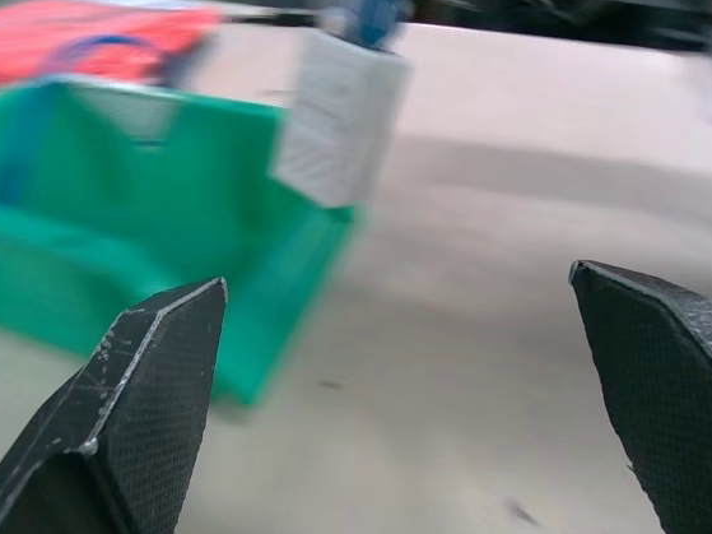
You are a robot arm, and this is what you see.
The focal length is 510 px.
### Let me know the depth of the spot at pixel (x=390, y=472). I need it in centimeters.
It's about 17.4 centimeters away.

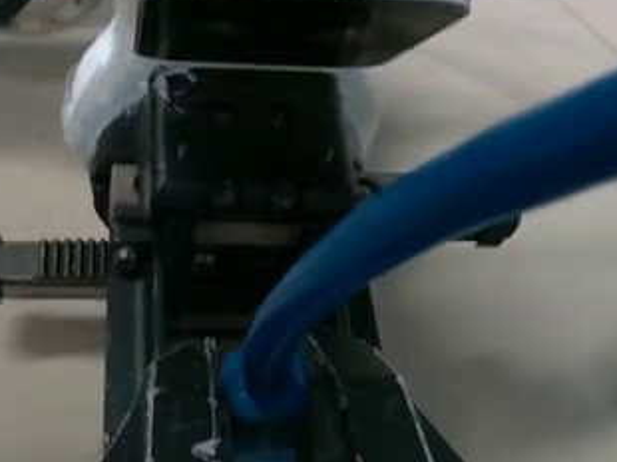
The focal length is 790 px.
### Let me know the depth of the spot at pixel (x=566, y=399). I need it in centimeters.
It's about 18.1 centimeters away.

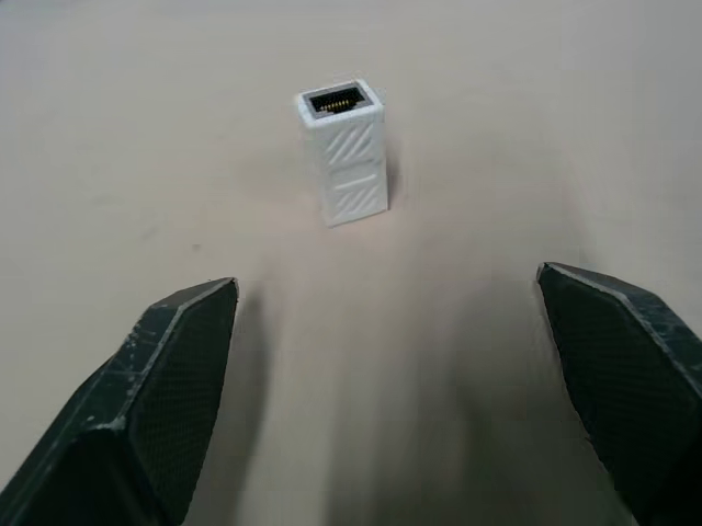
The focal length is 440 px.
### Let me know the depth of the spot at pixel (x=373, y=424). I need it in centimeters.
It's about 8.9 centimeters away.

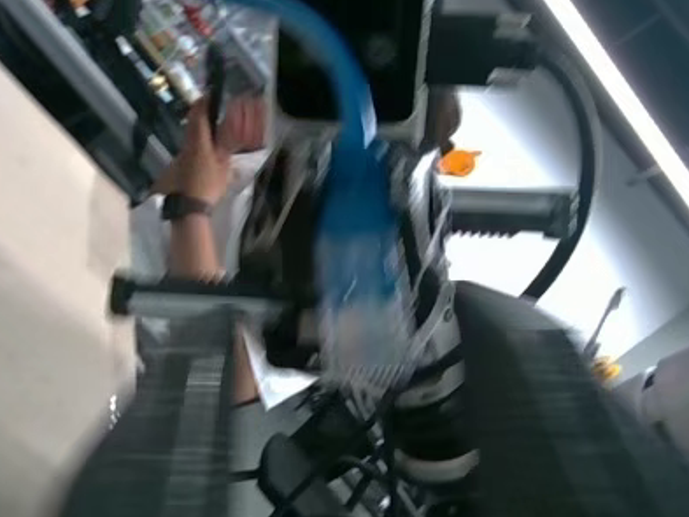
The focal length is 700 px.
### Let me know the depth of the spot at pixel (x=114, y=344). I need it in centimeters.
It's about 36.7 centimeters away.

